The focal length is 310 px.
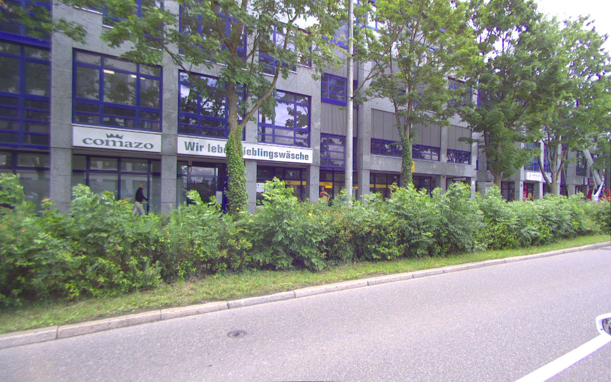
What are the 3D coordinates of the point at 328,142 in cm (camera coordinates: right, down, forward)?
(127, -293, 1872)

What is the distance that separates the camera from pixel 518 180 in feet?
95.2

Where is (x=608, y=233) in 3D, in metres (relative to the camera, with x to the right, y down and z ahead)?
(11.88, 1.52, 12.39)

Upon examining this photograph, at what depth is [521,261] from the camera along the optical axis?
25.5 feet

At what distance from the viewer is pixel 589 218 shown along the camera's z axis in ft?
42.2

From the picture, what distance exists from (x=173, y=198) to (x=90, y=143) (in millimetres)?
4905

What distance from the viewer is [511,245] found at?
30.6 ft

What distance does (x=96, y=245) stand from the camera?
14.5ft

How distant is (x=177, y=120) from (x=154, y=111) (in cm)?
97

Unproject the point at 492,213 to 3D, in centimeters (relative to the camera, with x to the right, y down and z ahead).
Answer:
(562, 58, 954)

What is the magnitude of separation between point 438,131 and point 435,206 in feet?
56.9

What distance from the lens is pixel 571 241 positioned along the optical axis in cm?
1054

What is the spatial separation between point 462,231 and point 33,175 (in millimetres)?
17091

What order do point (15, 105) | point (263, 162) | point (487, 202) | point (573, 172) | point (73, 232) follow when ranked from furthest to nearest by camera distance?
point (573, 172), point (263, 162), point (15, 105), point (487, 202), point (73, 232)

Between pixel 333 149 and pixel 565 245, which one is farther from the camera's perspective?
pixel 333 149

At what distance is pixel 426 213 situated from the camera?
24.9 feet

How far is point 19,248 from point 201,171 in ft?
44.4

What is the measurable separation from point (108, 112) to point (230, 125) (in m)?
5.64

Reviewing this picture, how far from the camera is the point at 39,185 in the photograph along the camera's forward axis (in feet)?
44.4

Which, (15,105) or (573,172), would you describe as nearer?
(15,105)

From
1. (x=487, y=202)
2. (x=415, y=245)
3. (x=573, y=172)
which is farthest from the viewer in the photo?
(x=573, y=172)

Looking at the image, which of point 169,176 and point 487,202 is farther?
point 169,176

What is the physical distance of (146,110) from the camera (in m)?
13.3
